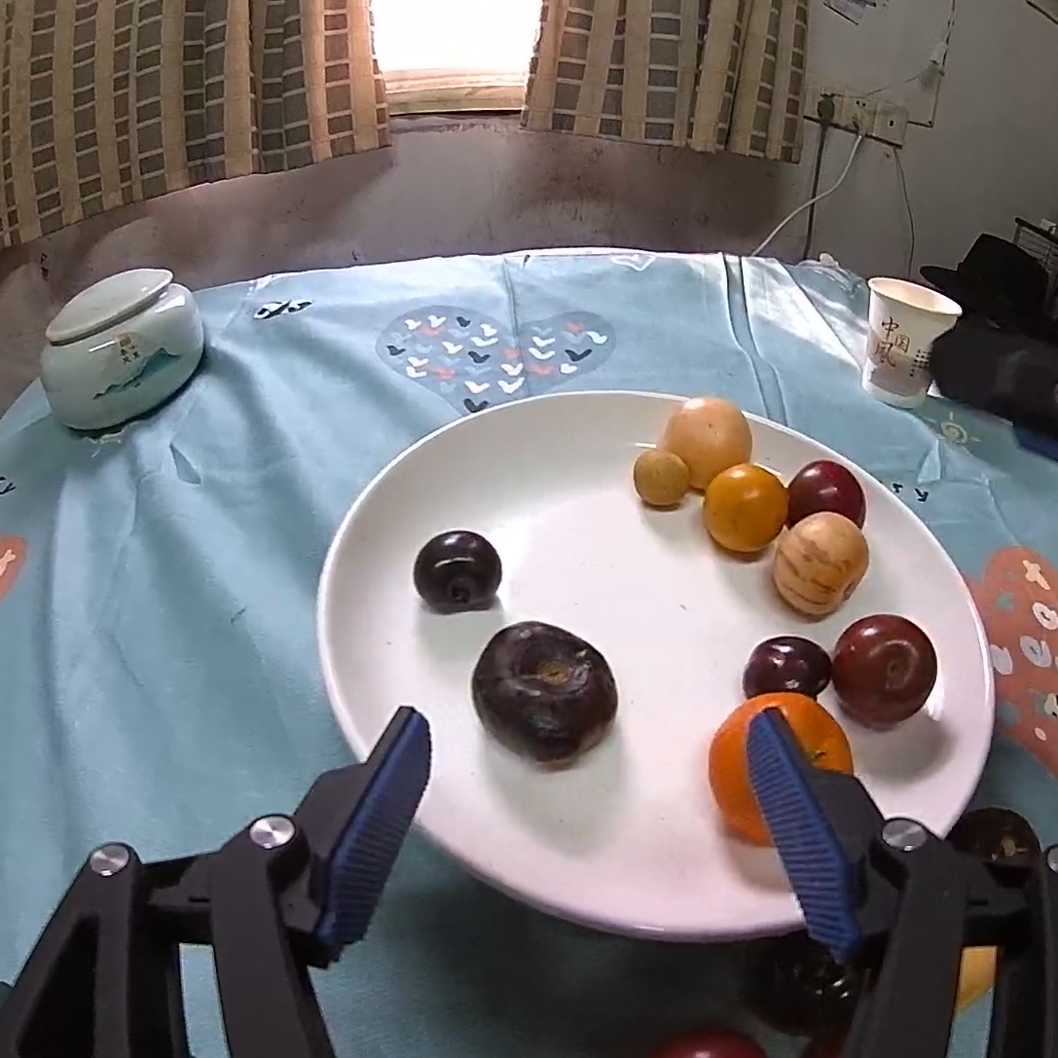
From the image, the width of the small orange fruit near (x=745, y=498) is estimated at 3.5 cm.
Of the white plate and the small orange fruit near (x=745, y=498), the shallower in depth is the white plate.
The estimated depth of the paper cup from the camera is 34.3 cm.
